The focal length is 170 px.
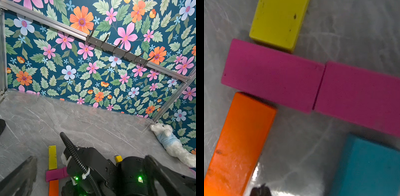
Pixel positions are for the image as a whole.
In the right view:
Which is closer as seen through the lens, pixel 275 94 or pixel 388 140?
pixel 275 94

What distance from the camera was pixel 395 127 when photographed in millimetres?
107

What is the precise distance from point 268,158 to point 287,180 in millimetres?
19

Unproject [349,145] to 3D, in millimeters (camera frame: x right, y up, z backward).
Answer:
(26, -27, -112)

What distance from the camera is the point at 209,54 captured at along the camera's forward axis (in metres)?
0.112

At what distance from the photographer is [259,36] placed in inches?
3.98

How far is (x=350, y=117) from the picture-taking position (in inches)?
4.13

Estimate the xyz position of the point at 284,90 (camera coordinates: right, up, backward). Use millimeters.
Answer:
(-11, 4, -102)

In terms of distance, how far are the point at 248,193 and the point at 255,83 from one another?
0.077 m

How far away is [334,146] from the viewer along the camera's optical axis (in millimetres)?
120

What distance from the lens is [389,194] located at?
10.8cm

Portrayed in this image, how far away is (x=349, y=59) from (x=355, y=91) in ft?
0.079

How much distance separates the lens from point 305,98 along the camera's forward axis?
10.3 centimetres

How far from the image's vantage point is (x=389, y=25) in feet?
0.395

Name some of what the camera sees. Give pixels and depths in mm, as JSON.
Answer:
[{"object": "orange block", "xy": [236, 159], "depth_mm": 101}]

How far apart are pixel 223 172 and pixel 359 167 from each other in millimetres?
82
